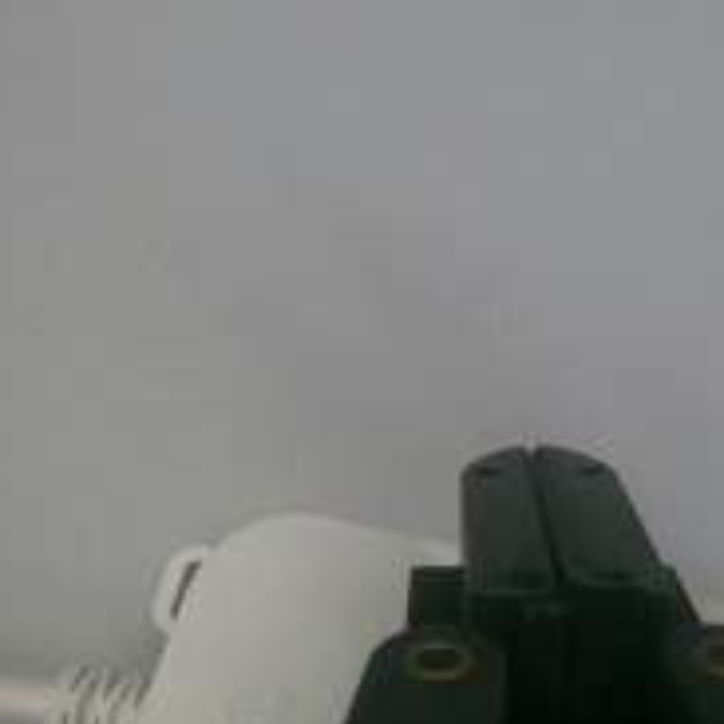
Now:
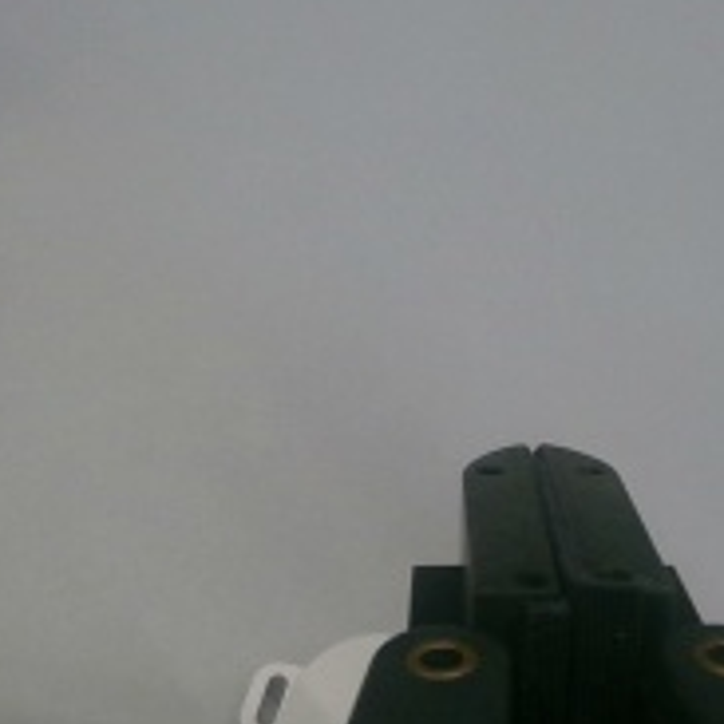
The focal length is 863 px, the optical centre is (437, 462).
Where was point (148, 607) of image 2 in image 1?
[57, 485]
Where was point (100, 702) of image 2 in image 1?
[4, 595]
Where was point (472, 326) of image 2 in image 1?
[441, 138]
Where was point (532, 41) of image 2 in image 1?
out of view
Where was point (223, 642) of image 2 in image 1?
[144, 523]
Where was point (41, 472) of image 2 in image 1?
out of view
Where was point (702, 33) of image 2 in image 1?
out of view
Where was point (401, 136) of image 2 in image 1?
out of view
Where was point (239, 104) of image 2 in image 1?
out of view
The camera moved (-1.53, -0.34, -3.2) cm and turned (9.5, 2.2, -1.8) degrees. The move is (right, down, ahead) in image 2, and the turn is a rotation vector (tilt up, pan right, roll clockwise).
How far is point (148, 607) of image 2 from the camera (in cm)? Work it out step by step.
Match in image 1: (57, 485)
Lens distortion: small
Corrected for the turn = (57, 485) rotated by (-9.5, -2.2, 1.8) degrees = (7, 619)
Shift in x = 7 - 148 = -141 px
Pixels from centre = 7 - 437 = -430 px
Depth = (focal length * move right - pixels from centre * move ahead) / shift = (863 * (-1.53) - (-430) * (-3.2)) / (-141) = (-1320.39 - 1376) / (-141) = -2696.39 / (-141) = 19.1 cm
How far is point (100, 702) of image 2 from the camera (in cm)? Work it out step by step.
Match in image 1: (4, 595)
Lens distortion: small
Corrected for the turn = (4, 595) rotated by (-9.5, -2.2, 1.8) degrees = (-63, 736)
Shift in x = -63 - 100 = -163 px
Pixels from centre = -63 - 437 = -500 px
Depth = (focal length * move right - pixels from centre * move ahead) / shift = (863 * (-1.53) - (-500) * (-3.2)) / (-163) = (-1320.39 - 1600) / (-163) = -2920.39 / (-163) = 17.9 cm
